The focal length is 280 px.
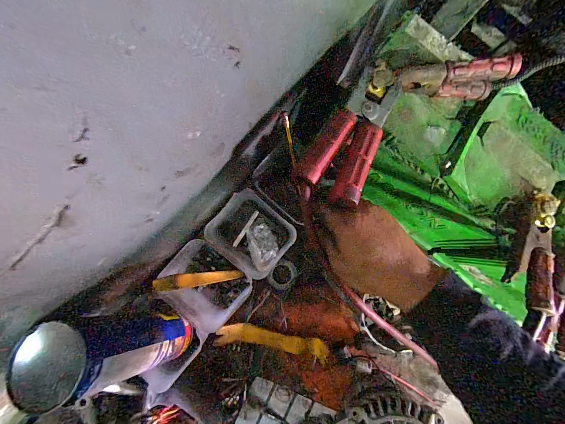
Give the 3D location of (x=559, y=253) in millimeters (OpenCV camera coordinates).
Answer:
(325, 49, 324)

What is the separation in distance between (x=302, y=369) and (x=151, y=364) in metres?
0.232

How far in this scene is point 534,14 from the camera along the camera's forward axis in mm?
294

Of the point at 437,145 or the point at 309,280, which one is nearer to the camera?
the point at 437,145

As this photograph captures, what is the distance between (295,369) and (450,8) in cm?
54.1

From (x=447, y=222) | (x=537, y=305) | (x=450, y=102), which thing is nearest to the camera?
(x=537, y=305)

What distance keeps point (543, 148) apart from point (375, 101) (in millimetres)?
246

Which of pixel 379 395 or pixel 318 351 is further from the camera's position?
pixel 318 351

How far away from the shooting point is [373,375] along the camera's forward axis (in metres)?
0.417

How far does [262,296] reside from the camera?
1.434 ft

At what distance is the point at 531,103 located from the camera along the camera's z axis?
1.178ft

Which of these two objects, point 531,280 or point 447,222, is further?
point 447,222

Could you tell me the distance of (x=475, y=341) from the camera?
0.358 m

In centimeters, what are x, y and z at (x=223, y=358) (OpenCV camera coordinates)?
(-8.5, 21.3, 40.2)

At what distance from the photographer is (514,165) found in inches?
13.63

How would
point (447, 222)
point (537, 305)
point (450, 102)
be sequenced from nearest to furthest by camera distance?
point (537, 305), point (450, 102), point (447, 222)

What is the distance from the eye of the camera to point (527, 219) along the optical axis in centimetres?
31.9

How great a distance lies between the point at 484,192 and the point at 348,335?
272 millimetres

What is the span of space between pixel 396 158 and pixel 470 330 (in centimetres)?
24.7

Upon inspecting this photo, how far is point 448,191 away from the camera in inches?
13.51

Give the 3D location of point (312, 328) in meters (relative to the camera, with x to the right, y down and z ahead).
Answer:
(0.046, 0.181, 0.430)

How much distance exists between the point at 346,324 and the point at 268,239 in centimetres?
18.1

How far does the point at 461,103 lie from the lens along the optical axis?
0.347 metres
